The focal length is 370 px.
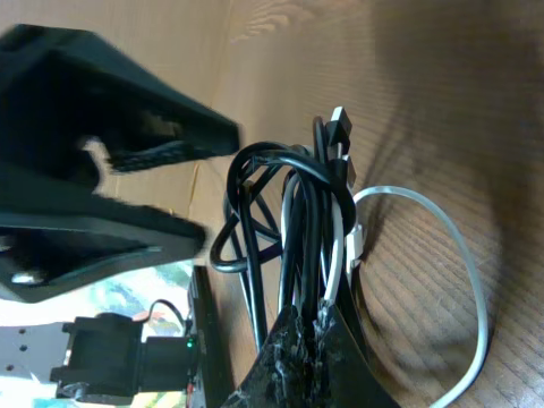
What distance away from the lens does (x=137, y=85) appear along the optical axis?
152 millimetres

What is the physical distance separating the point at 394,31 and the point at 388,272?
136 millimetres

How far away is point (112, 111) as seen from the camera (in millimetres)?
167

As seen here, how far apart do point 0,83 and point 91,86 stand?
0.099ft

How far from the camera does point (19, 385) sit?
37.2 centimetres

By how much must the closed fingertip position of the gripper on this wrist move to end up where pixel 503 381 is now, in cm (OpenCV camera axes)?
(6.9, 2.4, 2.0)

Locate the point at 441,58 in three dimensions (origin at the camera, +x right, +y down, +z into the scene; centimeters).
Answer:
(7.9, -6.8, 16.5)

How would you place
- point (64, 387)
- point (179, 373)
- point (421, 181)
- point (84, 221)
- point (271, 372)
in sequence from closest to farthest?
point (271, 372) → point (84, 221) → point (421, 181) → point (64, 387) → point (179, 373)

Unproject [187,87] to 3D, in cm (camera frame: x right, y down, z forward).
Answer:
(-20.0, -27.9, 89.6)

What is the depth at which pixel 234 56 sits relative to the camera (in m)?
0.71

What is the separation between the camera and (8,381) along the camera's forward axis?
0.37 m

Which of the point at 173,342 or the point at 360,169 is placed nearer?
the point at 360,169

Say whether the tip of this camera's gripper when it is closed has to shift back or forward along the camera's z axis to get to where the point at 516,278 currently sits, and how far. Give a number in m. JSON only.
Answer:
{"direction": "forward", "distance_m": 0.021}

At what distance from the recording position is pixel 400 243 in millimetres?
173

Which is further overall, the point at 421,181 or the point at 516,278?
the point at 421,181

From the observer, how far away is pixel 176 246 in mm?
122

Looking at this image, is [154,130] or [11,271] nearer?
[11,271]

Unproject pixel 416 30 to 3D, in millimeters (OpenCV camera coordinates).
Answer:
(76, -91, 185)

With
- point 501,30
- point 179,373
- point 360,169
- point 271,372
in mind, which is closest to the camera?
point 271,372

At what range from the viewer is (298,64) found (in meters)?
0.35

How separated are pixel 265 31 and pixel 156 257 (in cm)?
45.6

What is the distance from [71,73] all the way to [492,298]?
0.596ft

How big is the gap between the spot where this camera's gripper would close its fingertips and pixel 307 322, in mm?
4

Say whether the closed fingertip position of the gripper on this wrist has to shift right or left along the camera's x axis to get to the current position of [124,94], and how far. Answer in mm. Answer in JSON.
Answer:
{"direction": "left", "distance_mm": 67}

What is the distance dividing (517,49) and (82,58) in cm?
16.6

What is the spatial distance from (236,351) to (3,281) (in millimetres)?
313

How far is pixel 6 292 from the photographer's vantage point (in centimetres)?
13.4
